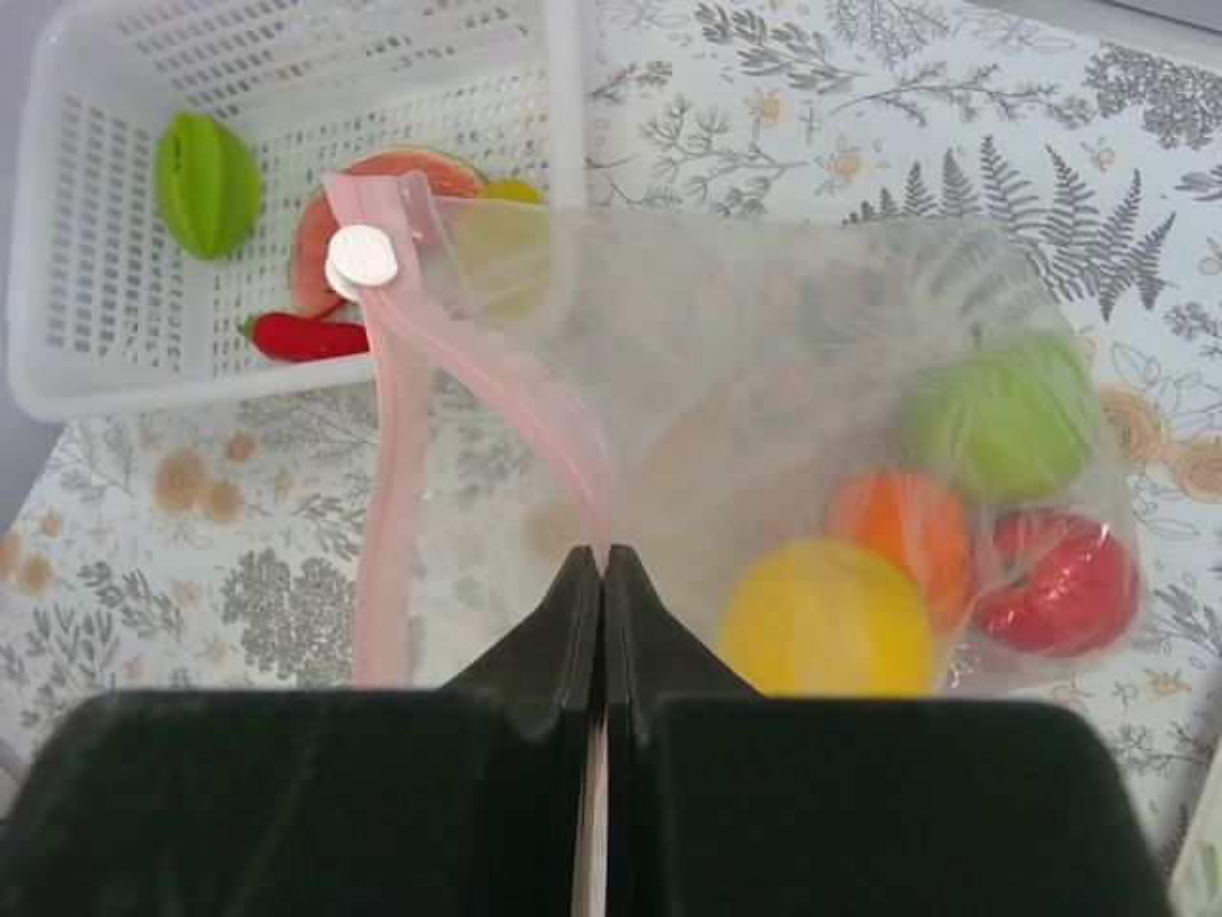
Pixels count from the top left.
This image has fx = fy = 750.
Input: Width of the green fruit at (1003, 421) please. I need it in cm. No need to be exact. Return JSON.
Output: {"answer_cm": 8}
Input: Measure how far the green fruit at (1003, 421) and the red chili at (294, 339) are from each other. I need it in cm. No need to be exact. Return JSON.
Output: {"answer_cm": 39}
Input: the depth at the green fruit at (1003, 421)? I need it in cm. No need to be exact. Return JSON.
Output: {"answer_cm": 33}
